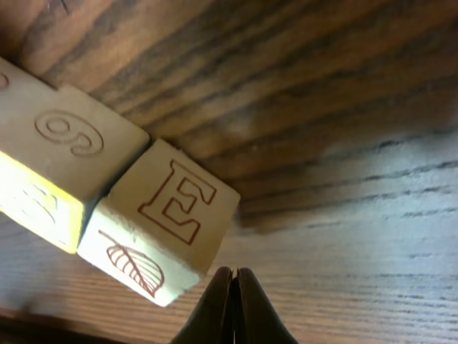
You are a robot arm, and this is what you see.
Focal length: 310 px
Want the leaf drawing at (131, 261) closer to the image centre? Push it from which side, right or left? left
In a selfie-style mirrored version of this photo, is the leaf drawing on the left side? no
